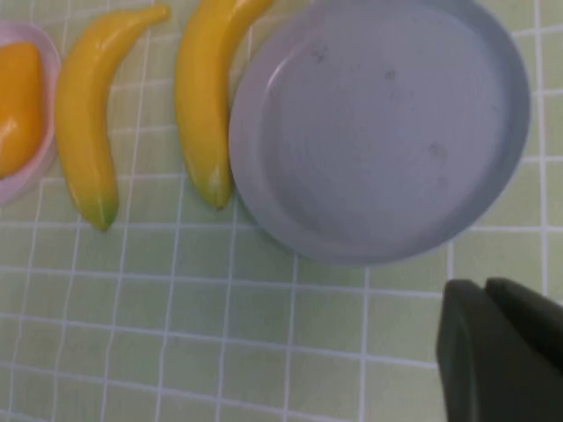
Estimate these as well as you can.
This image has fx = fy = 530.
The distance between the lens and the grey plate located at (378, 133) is 0.353 m.
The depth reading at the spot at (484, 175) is 0.315 m.
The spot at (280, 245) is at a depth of 0.367 m.
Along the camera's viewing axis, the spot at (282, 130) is 0.381 m out.
